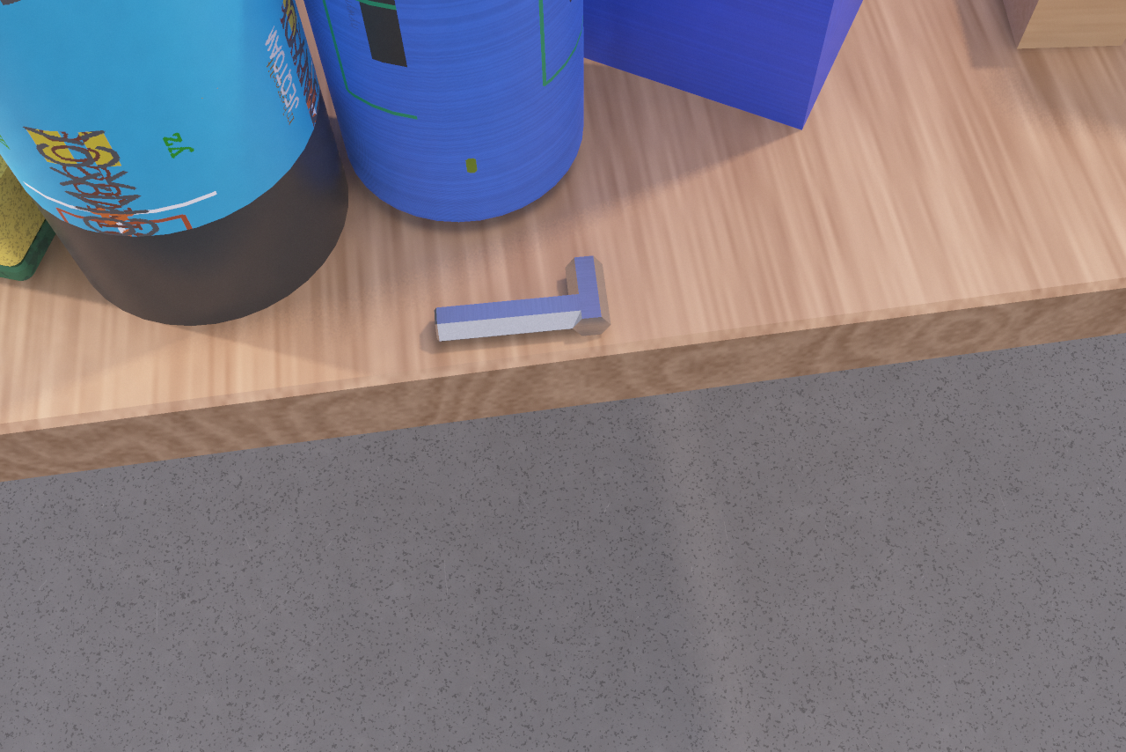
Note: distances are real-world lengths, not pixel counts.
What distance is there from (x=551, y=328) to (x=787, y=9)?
0.334 feet

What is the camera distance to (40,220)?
305 mm

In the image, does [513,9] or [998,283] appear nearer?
[513,9]

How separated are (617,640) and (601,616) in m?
0.026

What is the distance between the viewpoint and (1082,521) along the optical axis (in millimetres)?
1044

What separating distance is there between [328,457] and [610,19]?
32.32 inches

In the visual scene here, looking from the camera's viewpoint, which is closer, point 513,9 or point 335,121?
point 513,9

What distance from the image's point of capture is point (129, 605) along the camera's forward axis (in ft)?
3.357

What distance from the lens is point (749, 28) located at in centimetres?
30.4

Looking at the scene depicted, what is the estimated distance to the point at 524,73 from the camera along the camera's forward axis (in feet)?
0.874

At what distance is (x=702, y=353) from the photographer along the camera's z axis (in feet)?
0.988

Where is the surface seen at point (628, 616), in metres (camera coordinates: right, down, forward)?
(0.058, 0.213, 1.010)

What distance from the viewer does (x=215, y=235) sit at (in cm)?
27.0

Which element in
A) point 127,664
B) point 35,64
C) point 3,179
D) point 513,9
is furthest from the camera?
point 127,664

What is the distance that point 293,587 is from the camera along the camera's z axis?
1028 mm

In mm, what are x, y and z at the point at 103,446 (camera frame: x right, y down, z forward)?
(-121, 18, 300)

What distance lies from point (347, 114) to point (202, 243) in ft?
0.161
